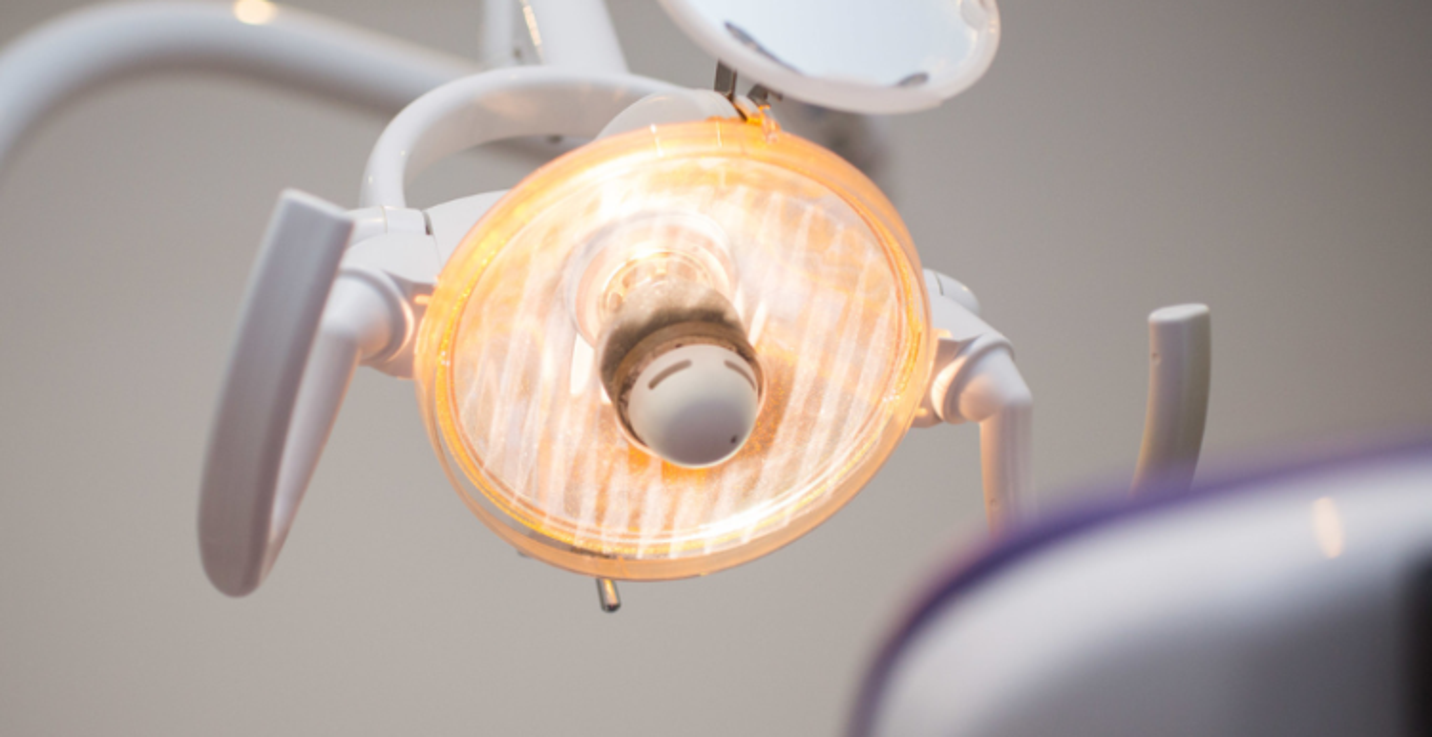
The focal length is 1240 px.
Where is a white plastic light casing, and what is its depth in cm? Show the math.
Location: (695, 405)
Endpoints: (632, 426), (755, 382)
Size in pixels = √((755 − 632)² + (426 − 382)²) = 131 px
Actual size ≈ 4.0 cm
Distance = focal length × actual size / size in pixels = 1240 × 4.0 / 131 = 37.9 cm
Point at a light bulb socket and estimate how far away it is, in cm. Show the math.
Location: (665, 335)
Endpoints: (598, 365), (734, 308)
Size in pixels = √((734 − 598)² + (365 − 308)²) = 147 px
Actual size ≈ 4.8 cm
Distance = focal length × actual size / size in pixels = 1240 × 4.8 / 147 = 40.5 cm
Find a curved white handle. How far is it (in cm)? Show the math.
Location: (275, 394)
Endpoints: (230, 592), (317, 199)
Size in pixels = √((317 − 230)² + (592 − 199)²) = 403 px
Actual size ≈ 12.6 cm
Distance = focal length × actual size / size in pixels = 1240 × 12.6 / 403 = 38.8 cm
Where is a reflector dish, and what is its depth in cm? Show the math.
Location: (779, 296)
Endpoints: (436, 445), (913, 254)
Size in pixels = √((913 − 436)² + (445 − 254)²) = 514 px
Actual size ≈ 19.4 cm
Distance = focal length × actual size / size in pixels = 1240 × 19.4 / 514 = 46.8 cm
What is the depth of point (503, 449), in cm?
46.6
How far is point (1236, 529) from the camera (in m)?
0.190
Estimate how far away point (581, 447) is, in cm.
47.7
